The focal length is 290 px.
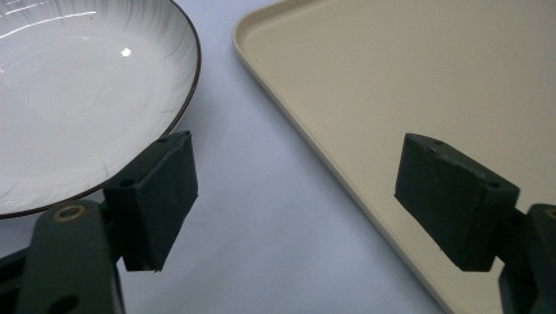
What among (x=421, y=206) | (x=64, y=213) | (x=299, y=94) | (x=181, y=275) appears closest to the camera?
(x=64, y=213)

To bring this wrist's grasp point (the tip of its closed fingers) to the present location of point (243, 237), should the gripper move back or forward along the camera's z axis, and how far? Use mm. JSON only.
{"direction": "forward", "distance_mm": 51}

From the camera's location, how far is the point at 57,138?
174mm

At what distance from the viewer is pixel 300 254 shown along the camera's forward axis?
15.8 centimetres

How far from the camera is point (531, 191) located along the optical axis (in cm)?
18.7

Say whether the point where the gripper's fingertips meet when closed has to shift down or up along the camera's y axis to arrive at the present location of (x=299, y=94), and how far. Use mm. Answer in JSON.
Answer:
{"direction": "up", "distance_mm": 40}

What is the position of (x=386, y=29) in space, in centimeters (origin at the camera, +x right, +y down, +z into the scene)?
(9.3, -11.1, 24.4)

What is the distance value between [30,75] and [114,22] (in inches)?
2.65

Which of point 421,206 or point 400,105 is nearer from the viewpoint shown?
point 421,206

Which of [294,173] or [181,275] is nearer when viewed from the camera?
[181,275]

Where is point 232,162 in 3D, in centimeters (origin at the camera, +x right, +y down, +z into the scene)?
(-2.8, 0.4, 17.9)

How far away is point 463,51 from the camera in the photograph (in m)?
0.24

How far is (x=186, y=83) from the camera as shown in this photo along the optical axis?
0.18m

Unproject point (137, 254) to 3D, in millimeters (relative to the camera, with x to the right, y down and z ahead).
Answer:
(-37, 26, 75)

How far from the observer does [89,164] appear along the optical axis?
168 millimetres

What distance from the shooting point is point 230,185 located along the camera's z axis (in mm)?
172

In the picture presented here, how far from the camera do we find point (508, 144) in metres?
0.20

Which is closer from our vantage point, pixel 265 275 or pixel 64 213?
pixel 64 213

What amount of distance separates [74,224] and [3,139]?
162mm

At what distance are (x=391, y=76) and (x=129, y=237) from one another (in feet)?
0.69

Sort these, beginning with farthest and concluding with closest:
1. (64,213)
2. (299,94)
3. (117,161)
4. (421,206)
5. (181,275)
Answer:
(299,94) → (117,161) → (181,275) → (421,206) → (64,213)

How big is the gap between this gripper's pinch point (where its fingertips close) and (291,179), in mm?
72

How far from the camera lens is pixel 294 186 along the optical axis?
176 mm

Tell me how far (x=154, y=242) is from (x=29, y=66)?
203 mm

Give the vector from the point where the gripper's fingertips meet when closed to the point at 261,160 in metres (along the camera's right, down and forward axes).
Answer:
(-0.015, 0.007, 0.074)

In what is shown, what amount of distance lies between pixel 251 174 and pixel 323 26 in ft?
0.48

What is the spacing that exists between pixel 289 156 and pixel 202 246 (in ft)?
0.25
